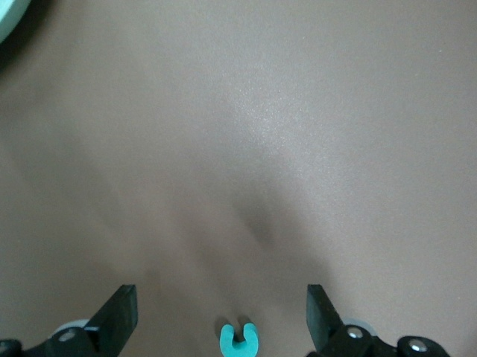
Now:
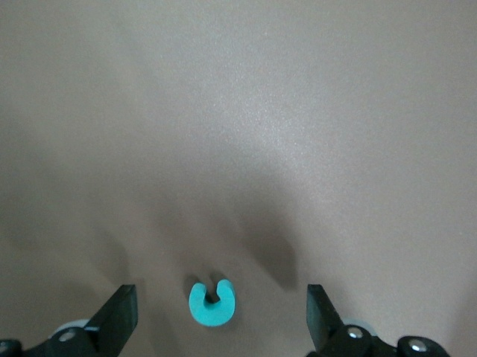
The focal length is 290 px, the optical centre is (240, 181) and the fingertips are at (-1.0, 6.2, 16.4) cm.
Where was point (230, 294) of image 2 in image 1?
[254, 337]
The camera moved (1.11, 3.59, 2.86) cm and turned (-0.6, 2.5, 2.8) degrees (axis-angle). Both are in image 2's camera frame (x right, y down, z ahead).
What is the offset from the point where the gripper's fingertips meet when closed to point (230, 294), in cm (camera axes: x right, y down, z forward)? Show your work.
Match in image 1: (254, 337)
Lens distortion: small
Without the rotation = (254, 337) rotated by (0.6, -2.5, -2.8) degrees = (249, 332)
Parallax in y = 332 - 294 = 38 px
Pixels from centre = 332 - 181 = 151 px
Depth = (focal length · move down - pixels from centre · move ahead) / parallax = (290 · 3.59 - 151 · 2.86) / 38 = (1041.1 - 431.86) / 38 = 609.24 / 38 = 16.0 cm
Right of the camera = (x - centre x) · depth / focal length = (230 - 240) · 16.0 / 290 = -0.6 cm
Down from the camera = (y - centre y) · depth / focal length = (294 - 181) · 16.0 / 290 = 6.2 cm
Offset = (right, down, depth) - fingertips = (-0.6, 6.2, 16.0) - (-1.0, 6.2, 16.4) = (0.4, 0.0, -0.4) cm
Would closing now pinch that exact spot? yes
